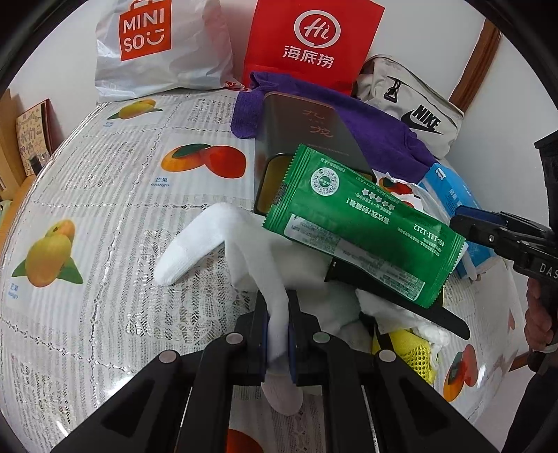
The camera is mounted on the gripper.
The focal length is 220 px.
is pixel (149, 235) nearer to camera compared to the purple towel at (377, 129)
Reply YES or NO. YES
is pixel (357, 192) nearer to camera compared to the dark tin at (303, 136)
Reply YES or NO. YES
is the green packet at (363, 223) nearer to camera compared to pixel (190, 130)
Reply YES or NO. YES
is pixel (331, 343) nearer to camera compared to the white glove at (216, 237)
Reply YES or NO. YES
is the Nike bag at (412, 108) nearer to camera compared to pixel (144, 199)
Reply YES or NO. NO
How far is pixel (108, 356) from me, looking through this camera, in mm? 83 mm
